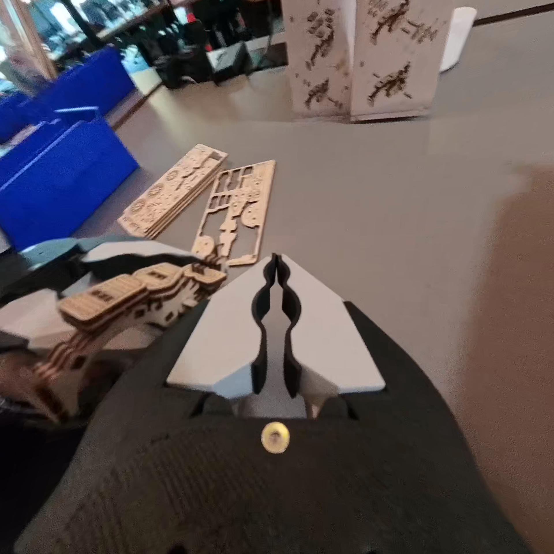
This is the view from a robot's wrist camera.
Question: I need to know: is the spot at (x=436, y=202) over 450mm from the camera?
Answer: no

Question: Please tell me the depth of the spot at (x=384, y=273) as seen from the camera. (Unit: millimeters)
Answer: Depth: 191mm.

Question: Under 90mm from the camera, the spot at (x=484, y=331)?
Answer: no

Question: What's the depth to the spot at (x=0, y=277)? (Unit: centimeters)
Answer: It's 13.8cm away.

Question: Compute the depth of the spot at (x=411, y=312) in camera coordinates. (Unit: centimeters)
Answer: Close to 17.0cm.

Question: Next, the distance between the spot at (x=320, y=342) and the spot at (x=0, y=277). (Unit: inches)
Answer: Best guess: 7.5in.

